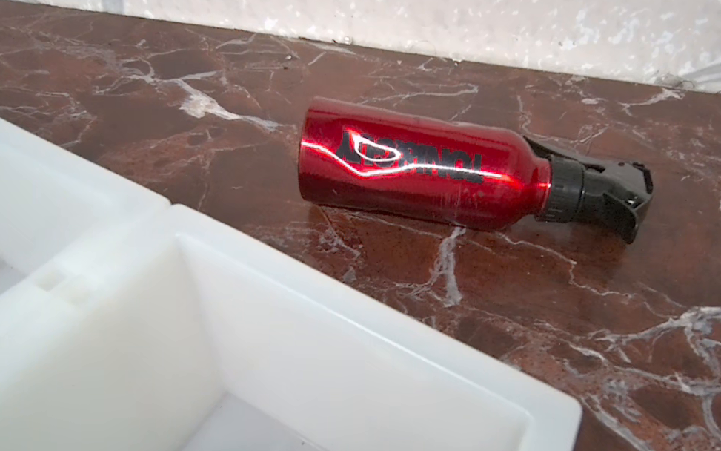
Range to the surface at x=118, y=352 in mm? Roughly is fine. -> 136 mm.
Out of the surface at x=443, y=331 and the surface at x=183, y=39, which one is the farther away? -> The surface at x=183, y=39.
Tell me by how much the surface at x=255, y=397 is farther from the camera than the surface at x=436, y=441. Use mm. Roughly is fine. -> 47 mm.
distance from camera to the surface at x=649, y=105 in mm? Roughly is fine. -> 353 mm.
